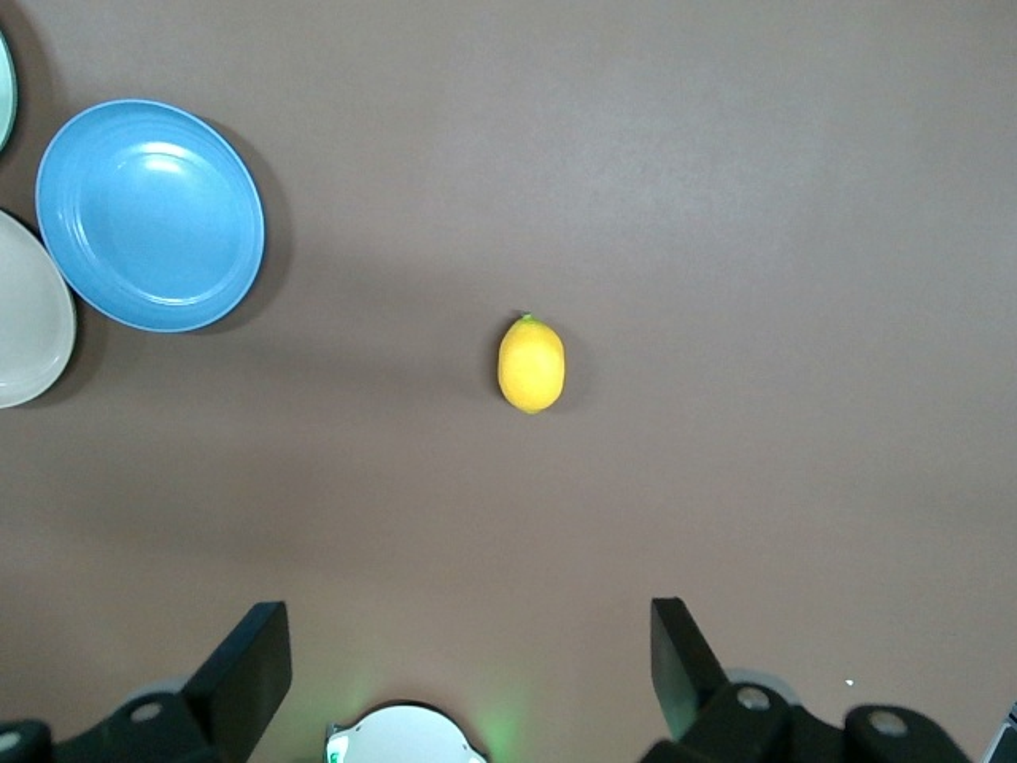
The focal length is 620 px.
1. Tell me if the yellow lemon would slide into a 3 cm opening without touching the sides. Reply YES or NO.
NO.
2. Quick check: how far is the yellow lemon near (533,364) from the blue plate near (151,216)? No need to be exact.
My estimate is 37 cm.
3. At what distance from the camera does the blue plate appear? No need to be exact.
Roughly 55 cm.
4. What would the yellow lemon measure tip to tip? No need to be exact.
Looks like 8 cm.
